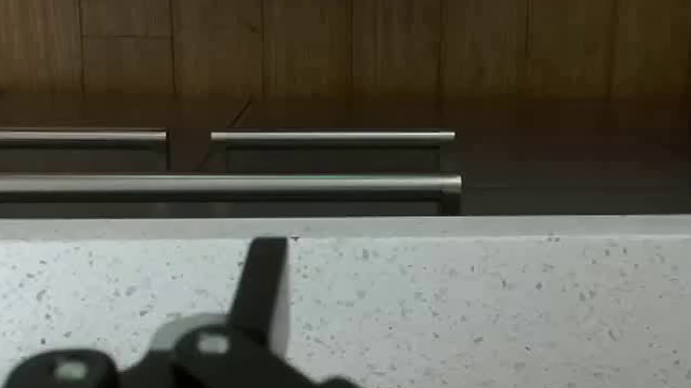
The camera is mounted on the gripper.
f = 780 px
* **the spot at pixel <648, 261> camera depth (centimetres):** 34
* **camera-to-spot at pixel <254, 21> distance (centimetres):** 122
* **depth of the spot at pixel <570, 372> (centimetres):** 35
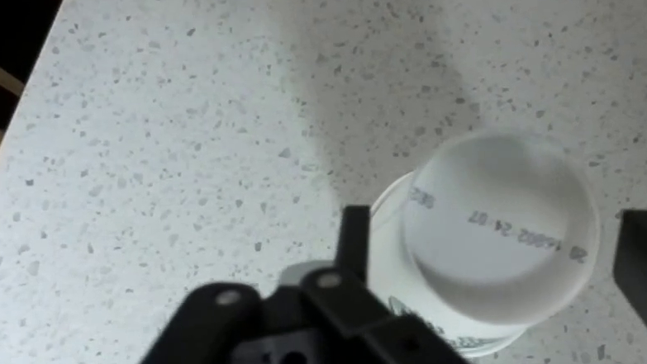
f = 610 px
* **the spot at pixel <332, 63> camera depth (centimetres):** 27
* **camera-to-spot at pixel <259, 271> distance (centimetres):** 25
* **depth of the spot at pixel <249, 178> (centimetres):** 26
